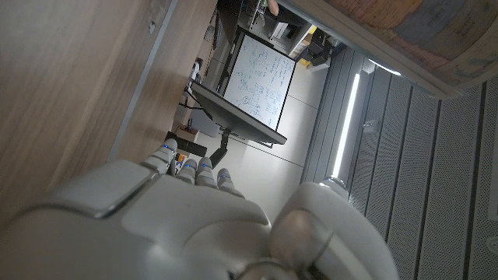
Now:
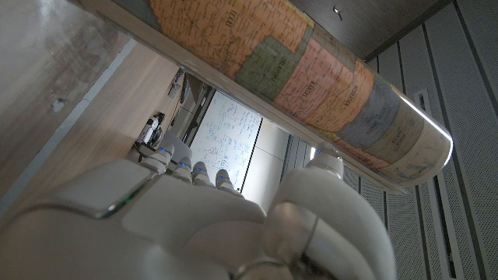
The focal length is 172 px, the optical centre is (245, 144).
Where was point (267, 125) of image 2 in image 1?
[300, 71]
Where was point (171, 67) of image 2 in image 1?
[212, 0]
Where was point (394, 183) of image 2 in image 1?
[451, 86]
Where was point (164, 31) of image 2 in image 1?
out of view
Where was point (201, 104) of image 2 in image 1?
[230, 52]
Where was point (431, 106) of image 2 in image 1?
out of view
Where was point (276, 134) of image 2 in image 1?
[310, 81]
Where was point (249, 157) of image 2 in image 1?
[281, 106]
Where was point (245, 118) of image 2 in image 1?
[277, 64]
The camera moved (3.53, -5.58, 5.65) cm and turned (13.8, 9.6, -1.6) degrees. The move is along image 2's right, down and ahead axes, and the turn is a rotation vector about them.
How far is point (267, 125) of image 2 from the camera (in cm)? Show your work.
Match in image 1: (300, 71)
Lens distortion: small, but non-square pixels can throw off triangulation
Depth: about 264.3 cm
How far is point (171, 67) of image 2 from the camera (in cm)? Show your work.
Match in image 1: (212, 0)
Lens distortion: small, but non-square pixels can throw off triangulation
Depth: about 48.3 cm
